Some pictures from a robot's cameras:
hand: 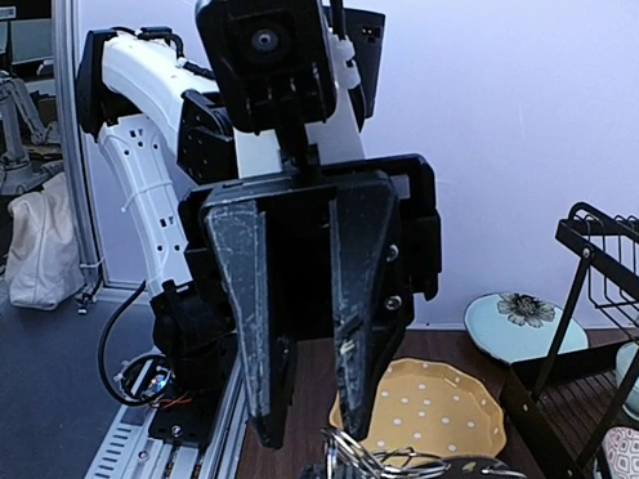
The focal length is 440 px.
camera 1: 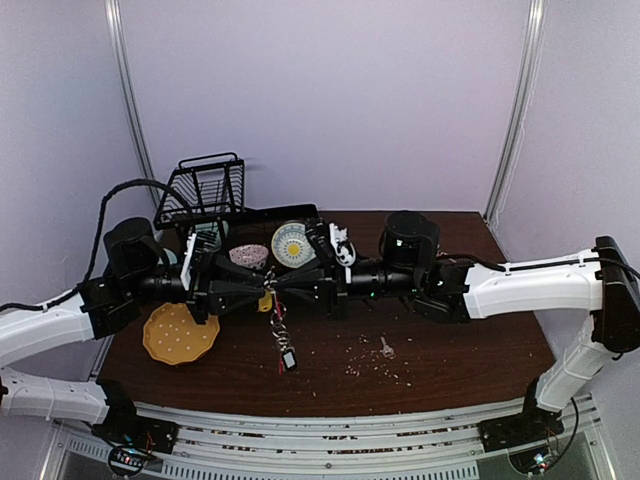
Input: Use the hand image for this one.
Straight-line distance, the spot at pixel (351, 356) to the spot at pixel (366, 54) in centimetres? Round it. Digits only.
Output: 15
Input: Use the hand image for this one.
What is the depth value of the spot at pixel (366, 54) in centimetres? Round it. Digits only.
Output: 20
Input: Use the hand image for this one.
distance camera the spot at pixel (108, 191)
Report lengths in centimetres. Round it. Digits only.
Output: 63
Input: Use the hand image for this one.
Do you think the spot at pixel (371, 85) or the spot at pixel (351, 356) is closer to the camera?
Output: spot at pixel (351, 356)
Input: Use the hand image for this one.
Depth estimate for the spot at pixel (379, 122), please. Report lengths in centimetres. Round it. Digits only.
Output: 58
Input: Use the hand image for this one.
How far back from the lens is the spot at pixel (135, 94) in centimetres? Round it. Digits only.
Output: 35
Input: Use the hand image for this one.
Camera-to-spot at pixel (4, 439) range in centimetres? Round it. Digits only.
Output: 38
